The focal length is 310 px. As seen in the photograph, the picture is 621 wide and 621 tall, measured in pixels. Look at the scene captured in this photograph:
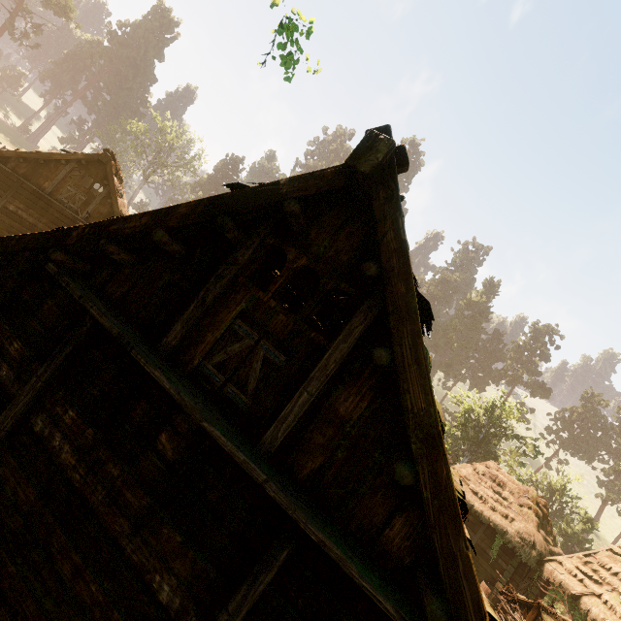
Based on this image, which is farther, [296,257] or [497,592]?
[497,592]

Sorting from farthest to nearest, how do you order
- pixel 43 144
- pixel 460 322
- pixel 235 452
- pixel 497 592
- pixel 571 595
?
pixel 43 144 > pixel 460 322 > pixel 497 592 > pixel 571 595 > pixel 235 452

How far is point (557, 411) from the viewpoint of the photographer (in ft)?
186

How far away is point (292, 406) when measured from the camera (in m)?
3.97

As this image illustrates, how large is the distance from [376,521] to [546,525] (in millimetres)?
23871

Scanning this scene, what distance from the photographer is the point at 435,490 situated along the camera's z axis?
307 centimetres

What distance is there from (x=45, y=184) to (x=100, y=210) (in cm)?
286

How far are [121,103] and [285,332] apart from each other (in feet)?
298

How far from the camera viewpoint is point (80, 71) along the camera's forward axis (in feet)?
221

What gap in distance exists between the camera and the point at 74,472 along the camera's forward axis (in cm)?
411

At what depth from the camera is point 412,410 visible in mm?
3283

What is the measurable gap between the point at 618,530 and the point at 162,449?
124 m

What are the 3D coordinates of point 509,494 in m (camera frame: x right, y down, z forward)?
(12.74, 11.75, 19.84)

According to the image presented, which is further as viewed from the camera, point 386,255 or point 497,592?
point 497,592

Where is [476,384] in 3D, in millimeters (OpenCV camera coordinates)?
(32173, 14351, 60031)

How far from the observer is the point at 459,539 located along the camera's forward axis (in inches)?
115

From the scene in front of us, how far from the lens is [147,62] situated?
2707 inches

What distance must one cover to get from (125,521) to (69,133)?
101 meters

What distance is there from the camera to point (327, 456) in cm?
387

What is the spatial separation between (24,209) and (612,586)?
36420 millimetres

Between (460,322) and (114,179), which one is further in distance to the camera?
(460,322)

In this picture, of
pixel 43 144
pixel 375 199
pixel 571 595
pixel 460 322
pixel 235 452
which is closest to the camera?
pixel 235 452

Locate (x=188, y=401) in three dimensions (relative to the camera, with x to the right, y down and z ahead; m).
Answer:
(-1.52, 1.13, 3.88)
